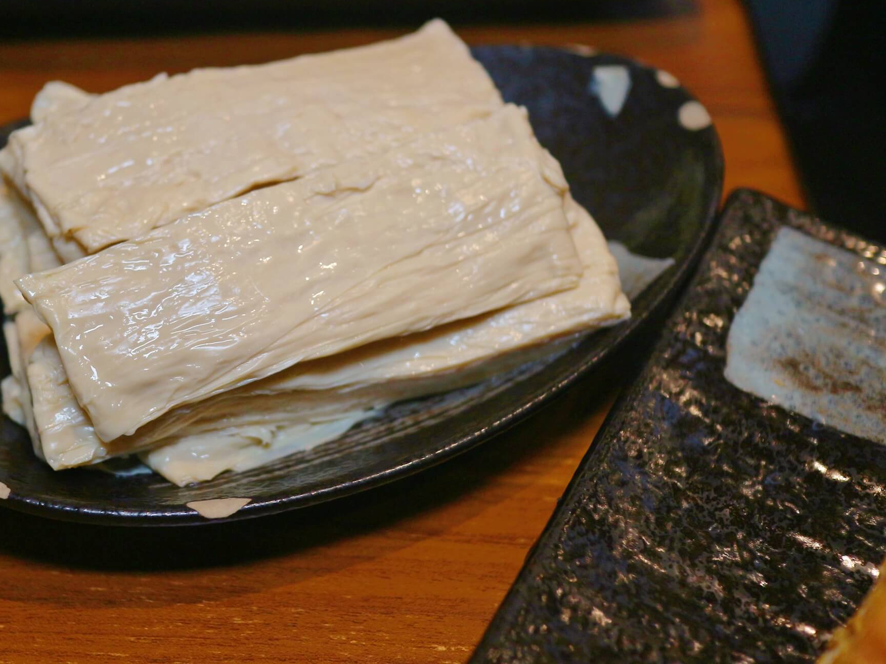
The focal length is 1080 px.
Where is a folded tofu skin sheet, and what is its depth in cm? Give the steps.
Pixel: (278, 256)
Edge pixels: (3, 296), (583, 210)
Size in pixels = sqrt((583 - 3)^2 + (296 - 210)^2) = 586 px
Physical size ≈ 12.9 cm
Distance = focal length * physical size / size in pixels = 1080 * 12.9 / 586 = 23.8 cm
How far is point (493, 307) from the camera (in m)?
0.235
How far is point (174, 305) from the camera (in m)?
0.221
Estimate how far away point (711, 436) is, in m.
0.226
